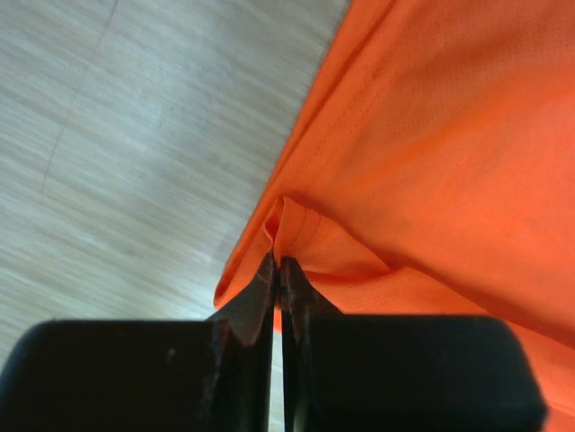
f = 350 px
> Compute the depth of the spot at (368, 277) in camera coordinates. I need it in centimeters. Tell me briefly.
The depth of the spot at (368, 277) is 17 centimeters.
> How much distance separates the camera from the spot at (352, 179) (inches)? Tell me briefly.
The z-distance from the camera to the spot at (352, 179) is 6 inches.
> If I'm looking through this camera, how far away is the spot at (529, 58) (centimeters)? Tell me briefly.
The range from the camera to the spot at (529, 58) is 12 centimeters.
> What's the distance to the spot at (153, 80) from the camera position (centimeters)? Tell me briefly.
Relative to the camera, the spot at (153, 80) sits at a depth of 14 centimeters.
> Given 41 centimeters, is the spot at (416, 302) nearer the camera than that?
Yes
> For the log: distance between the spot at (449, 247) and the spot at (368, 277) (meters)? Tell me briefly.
The 3D distance between the spot at (449, 247) and the spot at (368, 277) comes to 0.04 meters.
